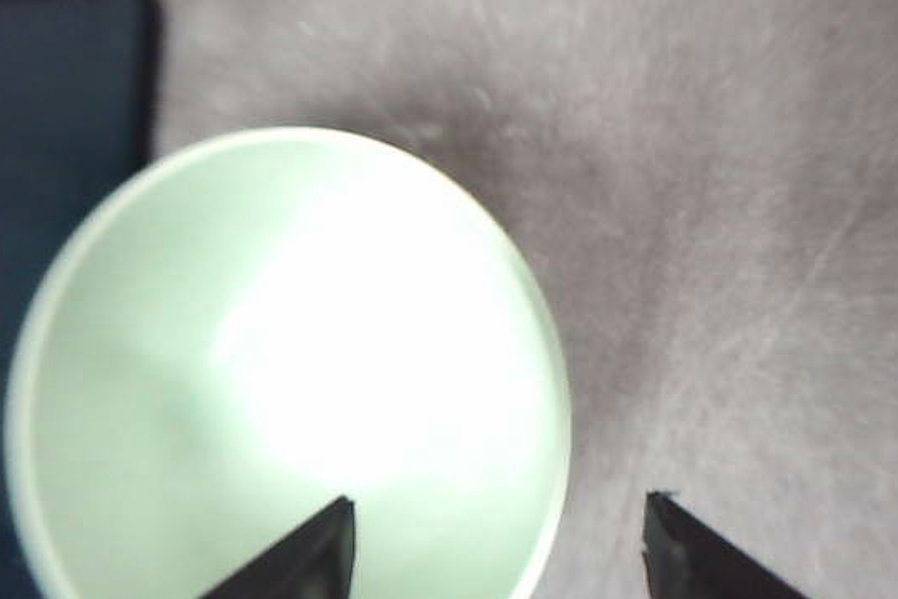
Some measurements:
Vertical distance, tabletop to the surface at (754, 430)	0.0 cm
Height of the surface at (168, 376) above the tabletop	1.8 cm
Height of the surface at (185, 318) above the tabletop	2.1 cm
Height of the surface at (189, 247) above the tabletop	3.3 cm
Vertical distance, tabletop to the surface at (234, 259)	2.2 cm
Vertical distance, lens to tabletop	21.2 cm
